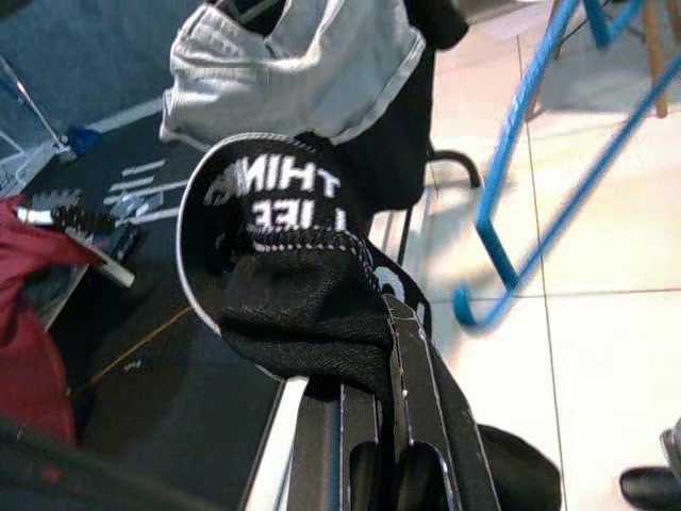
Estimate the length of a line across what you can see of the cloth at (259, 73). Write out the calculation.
Actual size ≈ 32.1 cm
Opposite edges: (174, 77), (413, 68)
Apparent size = √((413 − 174)² + (77 − 68)²) = 239 px
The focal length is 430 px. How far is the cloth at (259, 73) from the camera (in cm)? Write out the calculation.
Depth = focal length × actual size / apparent size = 430 × 32.1 / 239 = 57.8 cm
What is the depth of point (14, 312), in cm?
112.6
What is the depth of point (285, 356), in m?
0.084
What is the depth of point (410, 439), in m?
0.064
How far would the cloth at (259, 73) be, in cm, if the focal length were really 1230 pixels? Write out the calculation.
Depth = focal length × actual size / apparent size = 1230 × 32.1 / 239 = 165.2 cm
